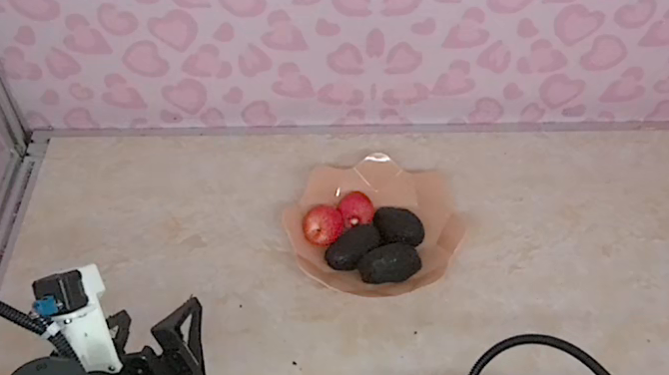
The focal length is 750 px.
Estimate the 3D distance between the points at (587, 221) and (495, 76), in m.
0.269
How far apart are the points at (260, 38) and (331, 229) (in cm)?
32.2
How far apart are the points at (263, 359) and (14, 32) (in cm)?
61.6
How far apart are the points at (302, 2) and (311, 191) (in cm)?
27.7
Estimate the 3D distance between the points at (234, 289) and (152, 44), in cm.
40.1
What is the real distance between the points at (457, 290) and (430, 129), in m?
0.323
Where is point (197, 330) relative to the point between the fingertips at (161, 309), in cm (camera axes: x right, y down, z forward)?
4.1, 1.4, -3.6
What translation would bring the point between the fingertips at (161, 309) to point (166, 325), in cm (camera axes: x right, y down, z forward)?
2.6, -0.1, -9.2
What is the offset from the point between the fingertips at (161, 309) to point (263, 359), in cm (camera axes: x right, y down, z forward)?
7.2, 10.5, 25.8
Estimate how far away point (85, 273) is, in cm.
61.4
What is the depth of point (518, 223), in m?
1.113
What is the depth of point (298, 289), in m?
1.038
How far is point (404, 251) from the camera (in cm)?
101.3
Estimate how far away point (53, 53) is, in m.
1.151
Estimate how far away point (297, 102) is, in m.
1.225
